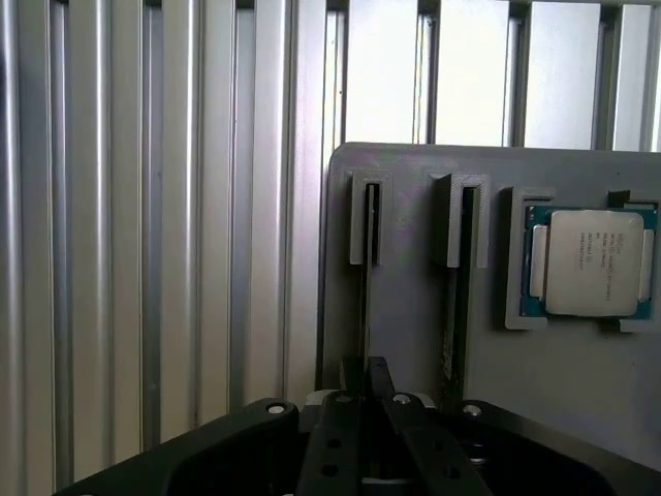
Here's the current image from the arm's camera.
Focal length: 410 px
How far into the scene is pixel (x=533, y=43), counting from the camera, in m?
It's roughly 0.176 metres from the lens.
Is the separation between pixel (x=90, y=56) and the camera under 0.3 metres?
Yes.
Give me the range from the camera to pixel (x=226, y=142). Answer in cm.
Roughly 17.9 centimetres.
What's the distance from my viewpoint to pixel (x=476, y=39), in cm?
The camera is 17.6 centimetres from pixel (x=476, y=39).
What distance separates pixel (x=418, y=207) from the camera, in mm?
Close to 173 millimetres.
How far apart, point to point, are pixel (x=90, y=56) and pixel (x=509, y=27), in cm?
~18.6 centimetres
